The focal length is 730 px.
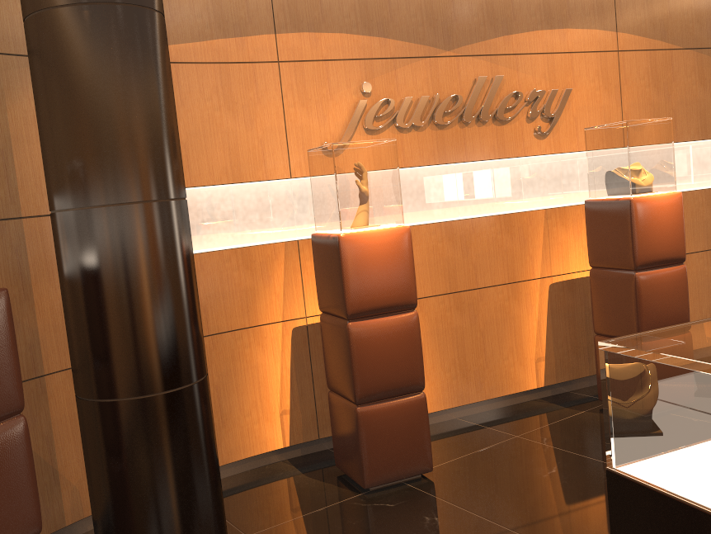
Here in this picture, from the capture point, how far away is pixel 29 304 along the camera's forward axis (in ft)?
12.3

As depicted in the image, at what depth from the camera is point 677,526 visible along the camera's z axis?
1926 millimetres

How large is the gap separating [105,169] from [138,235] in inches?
12.2

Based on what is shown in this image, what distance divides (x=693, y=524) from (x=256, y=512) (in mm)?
2726

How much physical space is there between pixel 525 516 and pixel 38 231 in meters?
2.91

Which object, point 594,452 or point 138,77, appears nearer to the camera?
point 138,77

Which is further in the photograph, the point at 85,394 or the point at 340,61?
the point at 340,61

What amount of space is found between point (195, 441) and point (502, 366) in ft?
9.29

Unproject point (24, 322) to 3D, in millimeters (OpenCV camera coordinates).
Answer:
(-1704, 284, 3712)

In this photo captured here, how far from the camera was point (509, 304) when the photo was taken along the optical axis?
547 centimetres

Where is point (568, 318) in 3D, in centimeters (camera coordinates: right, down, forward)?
(164, 40, 570)

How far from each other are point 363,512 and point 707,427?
249 cm

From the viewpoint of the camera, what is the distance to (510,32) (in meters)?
5.35

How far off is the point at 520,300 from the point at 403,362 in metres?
1.64

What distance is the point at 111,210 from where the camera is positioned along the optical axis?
3.06m

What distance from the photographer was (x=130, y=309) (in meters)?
3.11

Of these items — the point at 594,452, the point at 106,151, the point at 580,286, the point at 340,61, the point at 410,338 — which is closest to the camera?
the point at 106,151

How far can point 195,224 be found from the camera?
445cm

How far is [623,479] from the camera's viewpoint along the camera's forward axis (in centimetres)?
209

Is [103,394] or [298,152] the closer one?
[103,394]

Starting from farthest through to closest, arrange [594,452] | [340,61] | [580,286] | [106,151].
[580,286] > [340,61] > [594,452] > [106,151]

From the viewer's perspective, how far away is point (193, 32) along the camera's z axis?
4400 mm

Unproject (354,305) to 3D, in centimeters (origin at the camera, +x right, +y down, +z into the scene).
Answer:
(-1, 22, 408)
